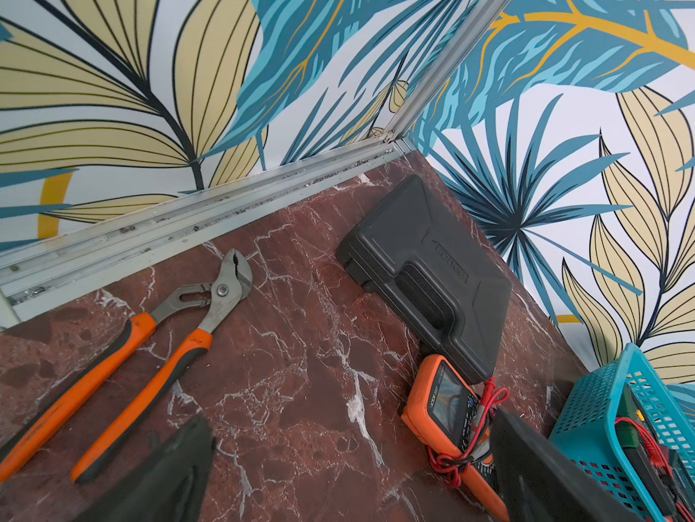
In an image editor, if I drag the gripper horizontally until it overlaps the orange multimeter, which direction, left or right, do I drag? right
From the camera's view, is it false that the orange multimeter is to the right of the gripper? no
